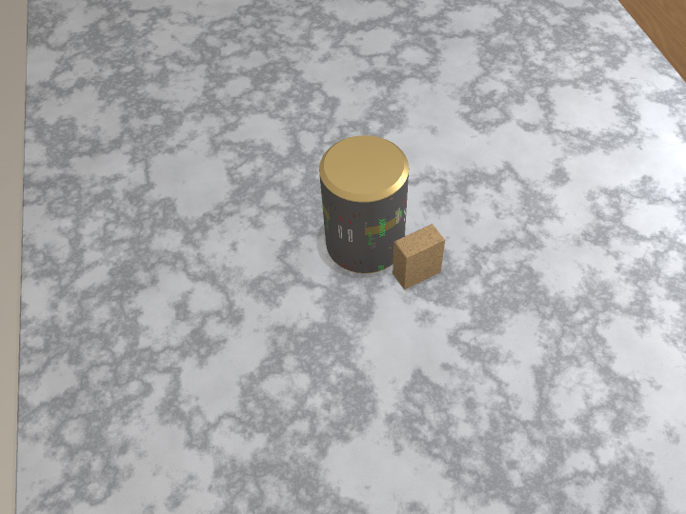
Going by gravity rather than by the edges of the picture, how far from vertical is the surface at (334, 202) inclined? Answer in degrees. 0
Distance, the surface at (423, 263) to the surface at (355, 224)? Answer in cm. 7.5
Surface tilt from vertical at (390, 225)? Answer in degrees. 0
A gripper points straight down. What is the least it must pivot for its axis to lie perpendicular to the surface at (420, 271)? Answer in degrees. 90
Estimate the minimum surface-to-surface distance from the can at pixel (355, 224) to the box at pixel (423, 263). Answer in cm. 0.6
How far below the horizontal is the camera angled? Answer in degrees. 54
